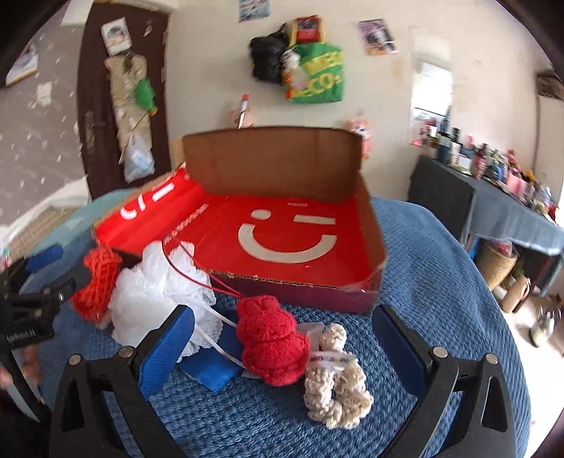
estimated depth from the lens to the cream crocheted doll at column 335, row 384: 12.1 centimetres
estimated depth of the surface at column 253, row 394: 12.7 centimetres
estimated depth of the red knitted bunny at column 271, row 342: 12.7 centimetres
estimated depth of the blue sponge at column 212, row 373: 12.9 centimetres
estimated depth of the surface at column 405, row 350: 6.9 centimetres
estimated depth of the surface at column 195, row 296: 14.4 centimetres
